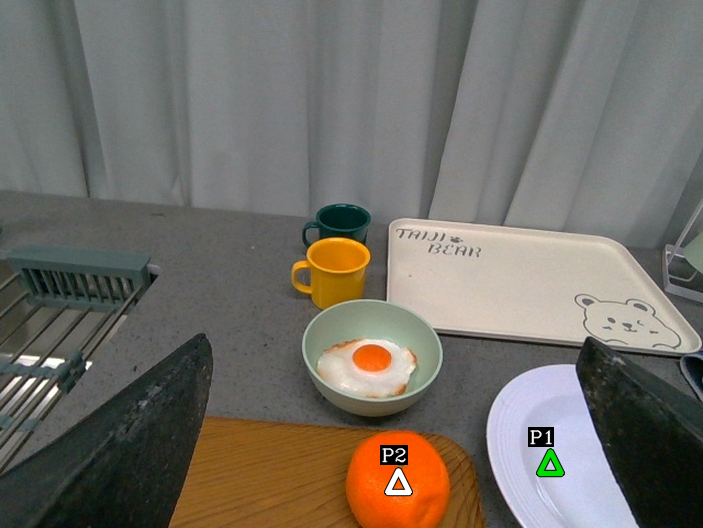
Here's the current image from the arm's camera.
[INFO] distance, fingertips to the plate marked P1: 35.8 cm
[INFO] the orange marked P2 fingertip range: 23.3 cm
